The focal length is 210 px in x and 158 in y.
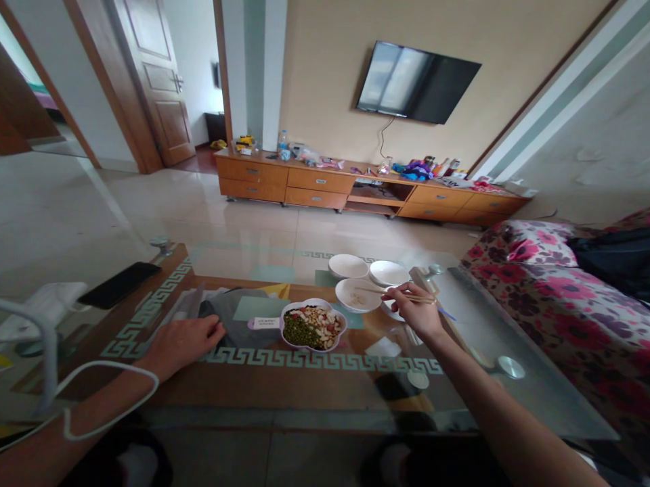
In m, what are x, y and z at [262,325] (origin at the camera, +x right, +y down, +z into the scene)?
(-0.126, 0.218, 0.416)

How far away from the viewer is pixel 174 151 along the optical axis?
2.358 meters

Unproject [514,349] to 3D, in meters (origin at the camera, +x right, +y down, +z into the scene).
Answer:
(0.869, 0.651, 1.018)

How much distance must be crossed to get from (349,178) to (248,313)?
5.025 ft

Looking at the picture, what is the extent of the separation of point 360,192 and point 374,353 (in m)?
1.689

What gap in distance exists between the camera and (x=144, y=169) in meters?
2.076

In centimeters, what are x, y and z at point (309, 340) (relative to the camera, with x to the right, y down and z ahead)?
(-3.2, 26.1, 42.4)

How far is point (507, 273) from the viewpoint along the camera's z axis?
1.124 metres

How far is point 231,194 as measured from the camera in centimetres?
175.5

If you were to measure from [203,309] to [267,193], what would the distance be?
1360mm

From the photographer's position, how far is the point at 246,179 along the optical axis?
5.257 ft

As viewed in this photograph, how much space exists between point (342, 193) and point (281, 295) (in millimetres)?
1251

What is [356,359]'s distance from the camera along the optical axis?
1.438 ft

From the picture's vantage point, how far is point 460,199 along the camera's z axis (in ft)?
6.346

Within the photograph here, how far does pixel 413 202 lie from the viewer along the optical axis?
1.910 m

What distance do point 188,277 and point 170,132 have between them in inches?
94.52

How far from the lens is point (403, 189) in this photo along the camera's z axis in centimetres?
227.0
